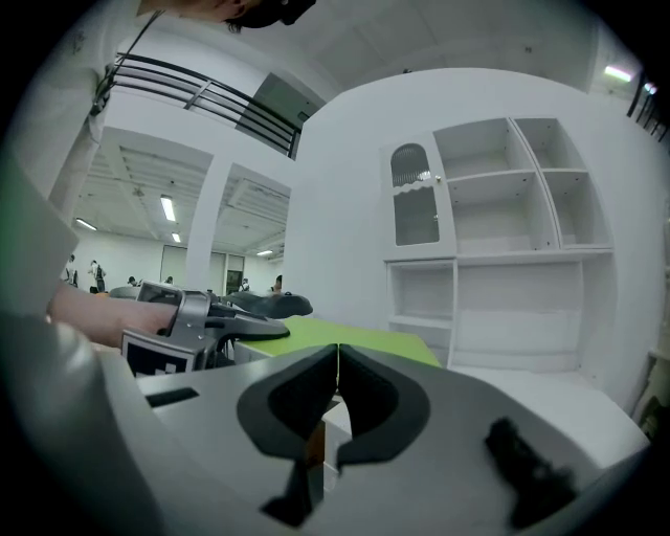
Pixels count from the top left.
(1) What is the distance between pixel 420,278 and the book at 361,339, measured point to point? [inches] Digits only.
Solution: 27.2
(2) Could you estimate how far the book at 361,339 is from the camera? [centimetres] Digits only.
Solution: 22.8
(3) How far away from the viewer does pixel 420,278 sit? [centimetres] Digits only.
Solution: 78.3
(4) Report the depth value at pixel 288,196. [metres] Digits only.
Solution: 2.135
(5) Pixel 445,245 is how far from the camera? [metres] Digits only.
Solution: 0.519
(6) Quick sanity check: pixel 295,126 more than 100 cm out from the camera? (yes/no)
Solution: yes
